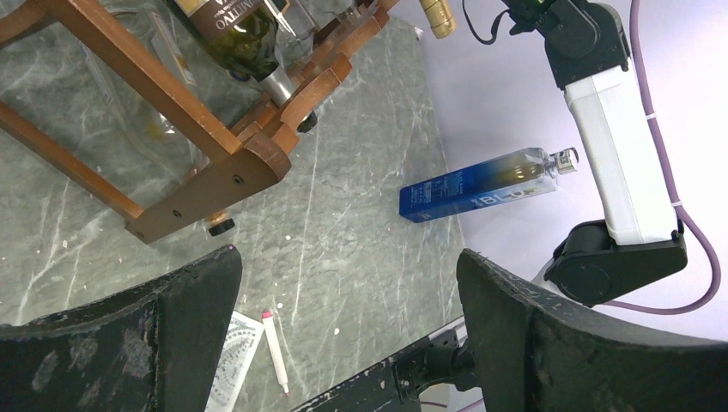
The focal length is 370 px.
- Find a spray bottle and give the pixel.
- I don't see any spray bottle in this image.
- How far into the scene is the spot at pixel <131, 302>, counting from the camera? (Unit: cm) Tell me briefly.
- From the lens, the spot at pixel <131, 302> is about 8.6 centimetres away.
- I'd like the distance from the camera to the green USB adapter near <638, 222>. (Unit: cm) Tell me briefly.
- I can't answer that: there isn't a green USB adapter in the photo.
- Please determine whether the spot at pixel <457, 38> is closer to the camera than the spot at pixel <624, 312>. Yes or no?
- No
